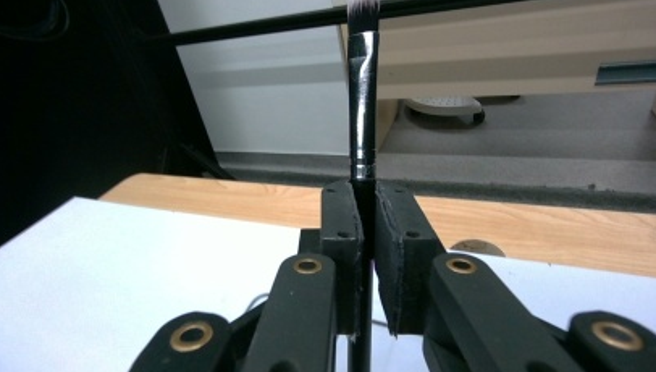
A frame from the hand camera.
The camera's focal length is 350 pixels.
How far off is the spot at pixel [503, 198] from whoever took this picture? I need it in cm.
125

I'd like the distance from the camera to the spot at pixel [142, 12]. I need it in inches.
49

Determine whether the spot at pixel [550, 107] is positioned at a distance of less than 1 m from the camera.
no

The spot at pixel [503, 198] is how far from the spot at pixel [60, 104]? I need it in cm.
155

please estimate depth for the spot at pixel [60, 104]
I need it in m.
1.16

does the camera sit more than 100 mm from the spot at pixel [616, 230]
yes

